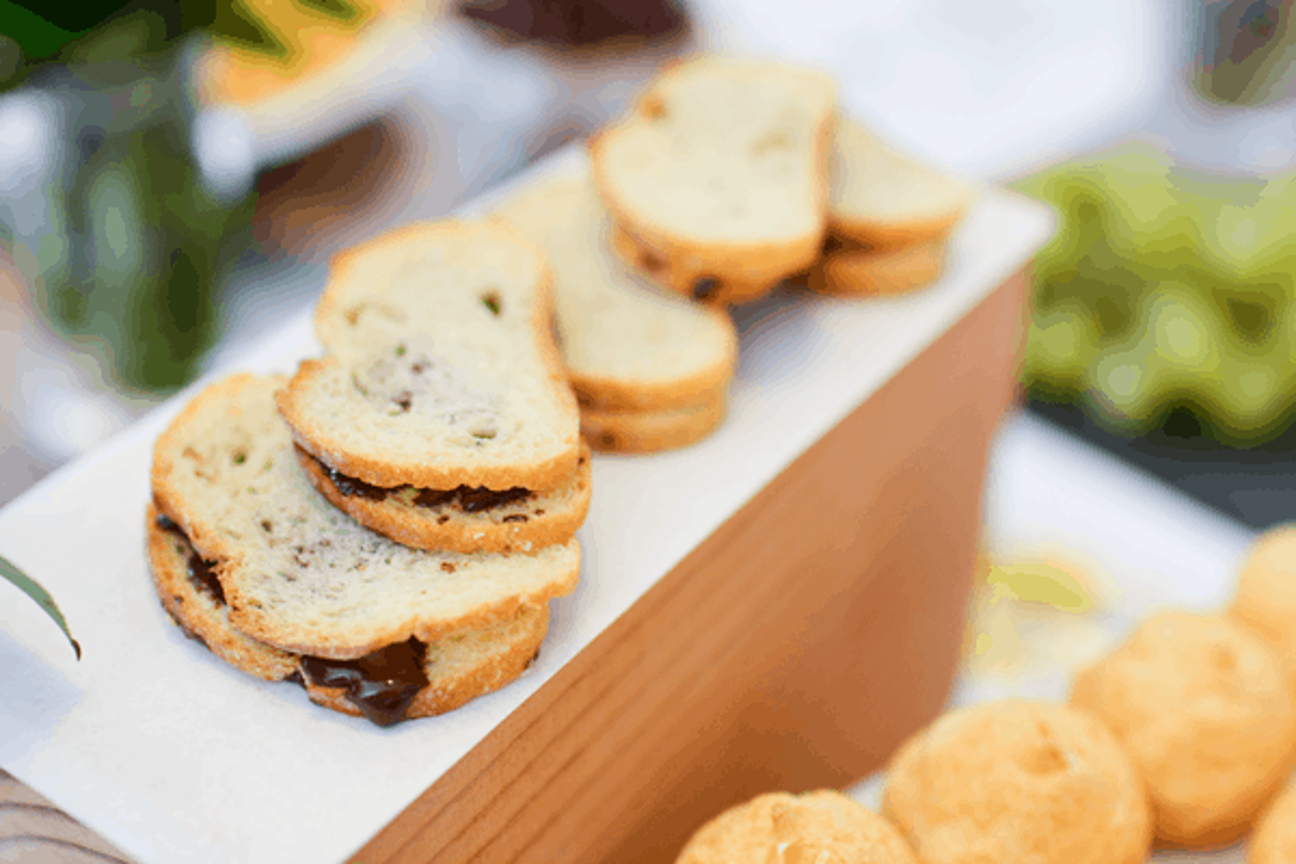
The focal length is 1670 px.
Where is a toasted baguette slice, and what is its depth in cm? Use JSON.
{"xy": [318, 541], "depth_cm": 29.2}
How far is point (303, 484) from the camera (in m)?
0.300
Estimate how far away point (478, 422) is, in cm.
29.5
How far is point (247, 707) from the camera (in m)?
0.273
